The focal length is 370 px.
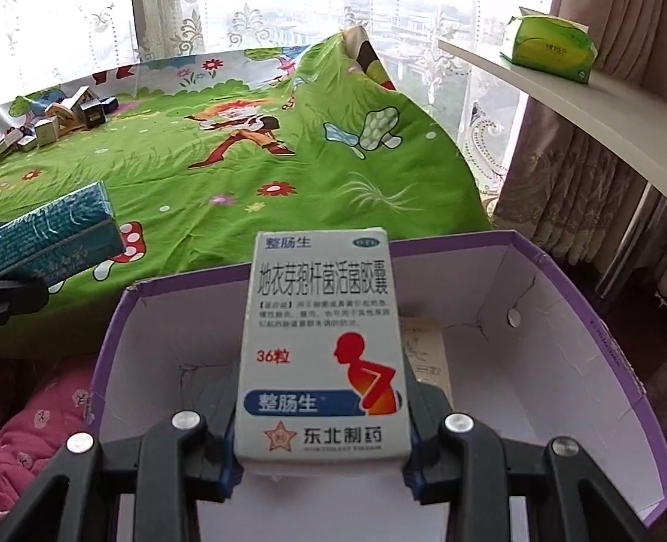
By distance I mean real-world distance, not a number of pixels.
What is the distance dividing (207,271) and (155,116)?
446 millimetres

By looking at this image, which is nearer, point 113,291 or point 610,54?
point 113,291

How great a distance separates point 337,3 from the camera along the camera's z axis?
0.628 m

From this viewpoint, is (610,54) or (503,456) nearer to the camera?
(503,456)

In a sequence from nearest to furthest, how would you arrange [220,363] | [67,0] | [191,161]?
[220,363]
[191,161]
[67,0]

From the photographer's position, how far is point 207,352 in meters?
0.289

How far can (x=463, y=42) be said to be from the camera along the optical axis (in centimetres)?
54.8

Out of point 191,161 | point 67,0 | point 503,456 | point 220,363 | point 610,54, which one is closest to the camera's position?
point 503,456

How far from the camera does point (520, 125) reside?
2.633ft

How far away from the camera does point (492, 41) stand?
2.135ft

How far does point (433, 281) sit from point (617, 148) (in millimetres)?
222

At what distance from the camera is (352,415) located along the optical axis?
0.079m

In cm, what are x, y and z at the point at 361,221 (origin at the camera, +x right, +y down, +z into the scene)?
(2.2, -3.8, 28.8)

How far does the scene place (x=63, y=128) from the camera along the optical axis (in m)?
0.544

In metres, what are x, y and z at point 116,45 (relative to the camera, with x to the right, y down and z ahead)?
(-0.488, -0.502, 0.606)

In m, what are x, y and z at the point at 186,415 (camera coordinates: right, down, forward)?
(-0.035, 0.035, 0.079)

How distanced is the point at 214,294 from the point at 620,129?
0.402 meters

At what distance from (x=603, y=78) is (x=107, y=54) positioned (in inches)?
42.02

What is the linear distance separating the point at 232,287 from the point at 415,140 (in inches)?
9.05

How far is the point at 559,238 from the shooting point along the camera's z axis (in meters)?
0.967

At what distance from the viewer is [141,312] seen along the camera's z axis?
0.764ft

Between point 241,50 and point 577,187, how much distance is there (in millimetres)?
934
